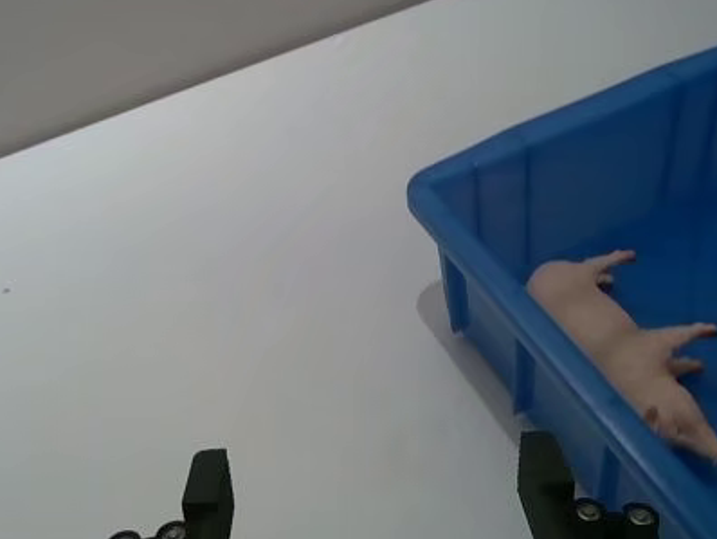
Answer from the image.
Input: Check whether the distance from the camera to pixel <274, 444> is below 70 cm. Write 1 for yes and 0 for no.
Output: 1
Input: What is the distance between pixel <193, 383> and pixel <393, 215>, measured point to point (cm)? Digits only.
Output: 12.7
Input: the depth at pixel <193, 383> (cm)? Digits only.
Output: 30.0
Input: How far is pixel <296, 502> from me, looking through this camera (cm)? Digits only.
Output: 25.9
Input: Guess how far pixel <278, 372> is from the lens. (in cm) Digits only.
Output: 29.8
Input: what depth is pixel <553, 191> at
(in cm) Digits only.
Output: 28.7
